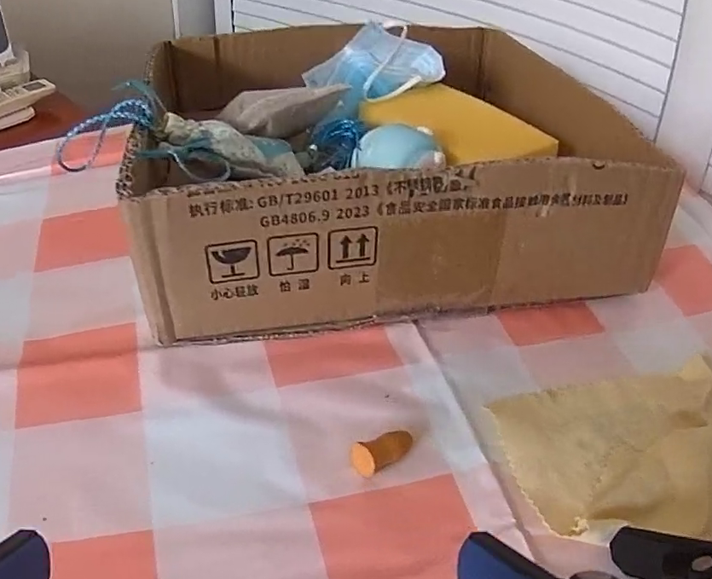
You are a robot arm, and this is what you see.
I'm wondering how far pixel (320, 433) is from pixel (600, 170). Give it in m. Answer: 0.164
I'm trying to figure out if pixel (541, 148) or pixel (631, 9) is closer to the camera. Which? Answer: pixel (541, 148)
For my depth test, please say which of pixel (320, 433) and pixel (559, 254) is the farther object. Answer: pixel (559, 254)
